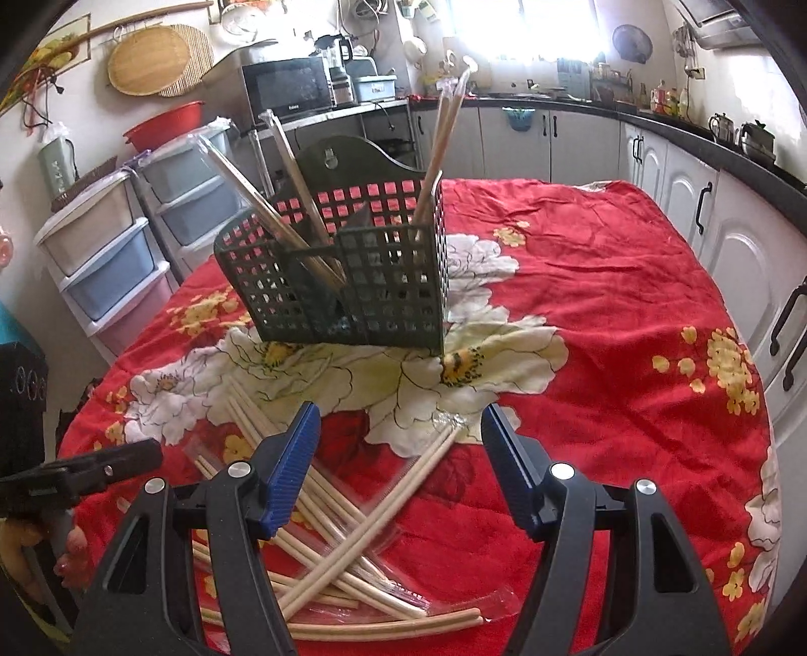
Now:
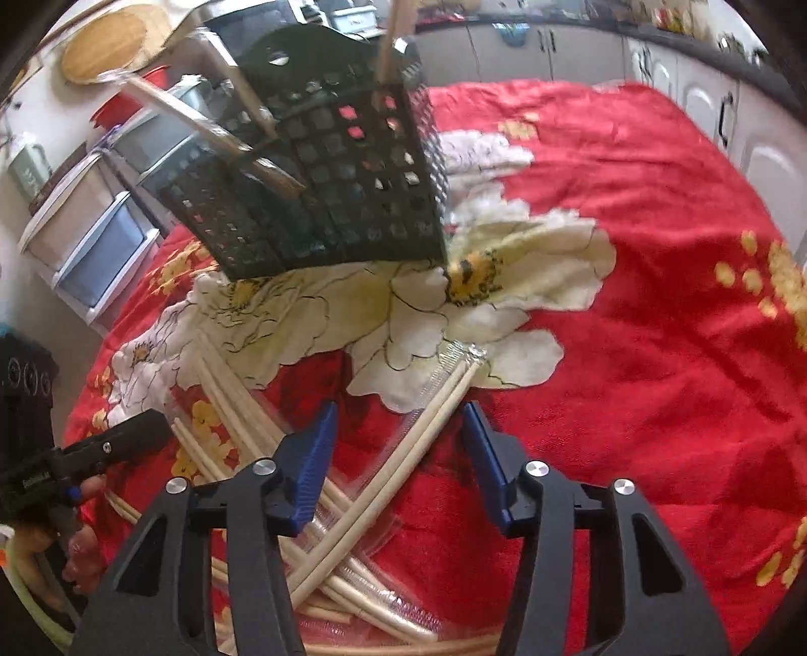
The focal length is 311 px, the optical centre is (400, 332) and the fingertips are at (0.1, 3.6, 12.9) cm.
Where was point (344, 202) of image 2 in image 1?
[373, 300]
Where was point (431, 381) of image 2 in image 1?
[427, 437]
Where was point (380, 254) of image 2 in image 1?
[393, 340]
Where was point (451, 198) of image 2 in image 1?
[449, 299]
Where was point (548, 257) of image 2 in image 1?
[517, 354]
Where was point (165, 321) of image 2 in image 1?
[193, 361]
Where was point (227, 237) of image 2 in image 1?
[268, 305]
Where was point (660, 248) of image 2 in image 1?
[605, 347]
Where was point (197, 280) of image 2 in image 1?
[230, 333]
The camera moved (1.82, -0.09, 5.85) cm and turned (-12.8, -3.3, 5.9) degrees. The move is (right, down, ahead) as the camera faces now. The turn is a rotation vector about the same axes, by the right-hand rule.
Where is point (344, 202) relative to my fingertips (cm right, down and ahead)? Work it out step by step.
In image 1: (373, 300)
Lens distortion: too large to triangulate
Depth by eye: about 14.8 cm
Right of the camera: about -2.9 cm
Down from the camera: about -6.7 cm
From the fingertips = (right, down, depth) - fingertips = (-2.9, -6.7, 14.8) - (0.1, 3.6, 12.9) = (-3.0, -10.3, 1.9) cm
Between the fingers? no
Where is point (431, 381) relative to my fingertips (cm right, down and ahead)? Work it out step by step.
In image 1: (427, 437)
Lens distortion: too large to triangulate
Depth by eye: about 13.3 cm
Right of the camera = (x - centre x) * depth / focal length = (431 - 400) * 13.3 / 311 = 1.3 cm
Down from the camera = (y - centre y) * depth / focal length = (381 - 332) * 13.3 / 311 = 2.1 cm
From the fingertips = (right, down, depth) - fingertips = (1.3, 2.1, 13.3) - (0.1, 3.6, 12.9) = (1.2, -1.5, 0.4) cm
Between the fingers? maybe
